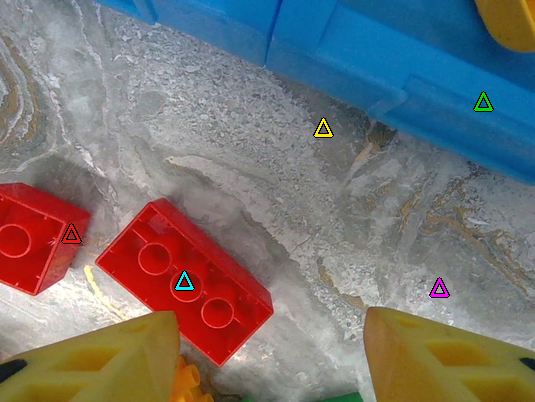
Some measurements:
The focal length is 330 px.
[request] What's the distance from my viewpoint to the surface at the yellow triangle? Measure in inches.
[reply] It's about 5.7 in away.
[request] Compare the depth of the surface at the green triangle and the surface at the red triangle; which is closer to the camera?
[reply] The surface at the green triangle sits closer.
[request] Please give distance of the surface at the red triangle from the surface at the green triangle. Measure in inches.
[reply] Around 5.7 in.
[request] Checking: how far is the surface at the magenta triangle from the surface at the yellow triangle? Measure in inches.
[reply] Straight line: 3.7 in.
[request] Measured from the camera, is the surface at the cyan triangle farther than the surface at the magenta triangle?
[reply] Nope
